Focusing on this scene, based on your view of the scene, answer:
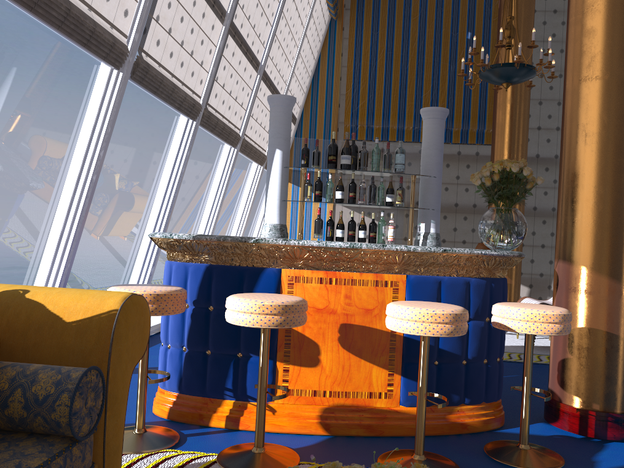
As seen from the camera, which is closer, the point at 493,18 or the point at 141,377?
the point at 141,377

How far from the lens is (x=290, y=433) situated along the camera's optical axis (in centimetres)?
297

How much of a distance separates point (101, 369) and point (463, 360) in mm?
2090

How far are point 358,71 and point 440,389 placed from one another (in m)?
7.44

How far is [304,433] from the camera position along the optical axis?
2.97 m

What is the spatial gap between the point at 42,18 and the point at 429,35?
7.67 m

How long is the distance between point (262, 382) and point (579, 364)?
6.22 feet

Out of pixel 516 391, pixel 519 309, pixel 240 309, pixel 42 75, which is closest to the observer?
pixel 240 309

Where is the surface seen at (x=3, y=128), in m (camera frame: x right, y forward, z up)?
(-12.00, 21.51, 4.11)

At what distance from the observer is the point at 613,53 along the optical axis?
3141 millimetres

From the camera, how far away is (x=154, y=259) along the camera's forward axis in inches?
210

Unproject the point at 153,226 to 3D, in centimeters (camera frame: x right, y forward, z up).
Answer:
(-153, 529, 7)

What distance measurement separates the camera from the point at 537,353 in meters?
5.68

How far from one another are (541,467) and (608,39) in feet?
7.92

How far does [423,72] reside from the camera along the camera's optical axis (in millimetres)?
9379

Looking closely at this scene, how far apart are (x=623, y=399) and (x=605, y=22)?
7.20ft

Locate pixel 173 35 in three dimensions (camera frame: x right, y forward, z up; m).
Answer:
(-1.10, 4.38, 1.58)

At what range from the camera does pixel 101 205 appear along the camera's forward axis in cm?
2427

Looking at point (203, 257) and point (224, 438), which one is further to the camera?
point (203, 257)

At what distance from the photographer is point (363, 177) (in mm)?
4243

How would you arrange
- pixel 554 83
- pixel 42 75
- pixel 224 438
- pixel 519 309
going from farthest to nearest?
pixel 42 75, pixel 554 83, pixel 224 438, pixel 519 309

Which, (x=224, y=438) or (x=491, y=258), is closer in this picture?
(x=224, y=438)

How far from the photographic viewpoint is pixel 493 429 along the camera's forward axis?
10.5 feet
